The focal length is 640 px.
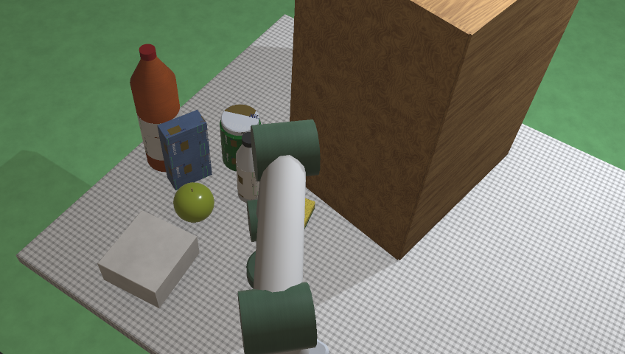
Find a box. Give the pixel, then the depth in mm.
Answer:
(149, 258), 1201 mm

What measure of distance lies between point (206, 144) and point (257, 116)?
121 mm

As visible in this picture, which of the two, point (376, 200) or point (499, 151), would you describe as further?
point (499, 151)

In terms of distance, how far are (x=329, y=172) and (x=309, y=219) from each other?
0.380 ft

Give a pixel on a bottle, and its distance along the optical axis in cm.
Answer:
(154, 101), 123.7 cm

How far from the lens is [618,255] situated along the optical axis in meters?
1.342

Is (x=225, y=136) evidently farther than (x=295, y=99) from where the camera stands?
Yes

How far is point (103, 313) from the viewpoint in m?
1.195

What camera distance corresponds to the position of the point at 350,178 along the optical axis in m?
1.256

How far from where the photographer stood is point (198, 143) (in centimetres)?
131.0

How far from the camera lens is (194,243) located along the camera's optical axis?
48.80 inches

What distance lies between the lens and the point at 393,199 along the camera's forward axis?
46.90 inches

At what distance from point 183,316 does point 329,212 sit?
373 millimetres

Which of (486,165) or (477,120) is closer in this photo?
(477,120)

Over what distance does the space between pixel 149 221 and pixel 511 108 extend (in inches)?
29.25

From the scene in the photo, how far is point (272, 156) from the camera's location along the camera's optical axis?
2.558 ft

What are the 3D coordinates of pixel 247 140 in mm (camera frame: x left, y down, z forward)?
(126, -71, 1241)

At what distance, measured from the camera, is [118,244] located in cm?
121.6

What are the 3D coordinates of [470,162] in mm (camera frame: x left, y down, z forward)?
(-312, -28, 1267)
